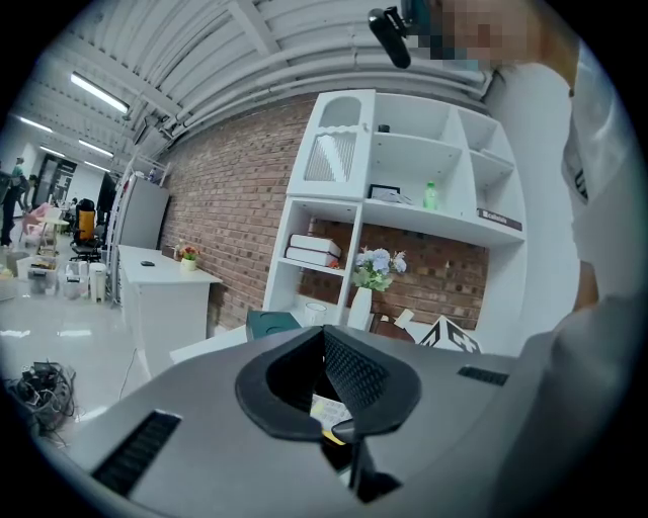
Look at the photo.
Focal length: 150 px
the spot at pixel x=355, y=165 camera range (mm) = 499
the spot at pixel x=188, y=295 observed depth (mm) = 754
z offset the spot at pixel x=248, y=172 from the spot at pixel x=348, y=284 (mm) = 563
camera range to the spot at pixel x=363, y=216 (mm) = 637
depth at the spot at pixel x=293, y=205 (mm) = 586
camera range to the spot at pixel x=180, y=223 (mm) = 1315
